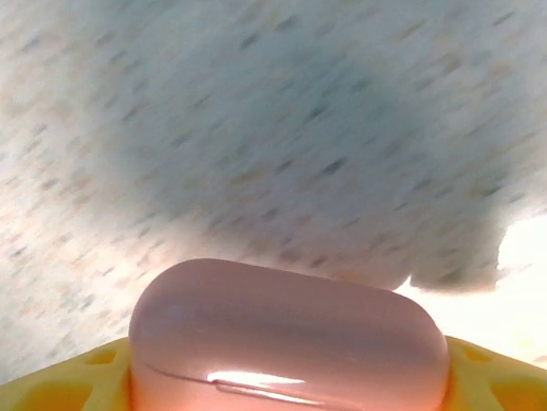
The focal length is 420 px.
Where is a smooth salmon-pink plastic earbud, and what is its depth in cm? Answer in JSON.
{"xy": [259, 361], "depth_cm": 6.6}
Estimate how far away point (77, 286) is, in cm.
13.4
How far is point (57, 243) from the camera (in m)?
0.127
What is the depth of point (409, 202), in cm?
9.3
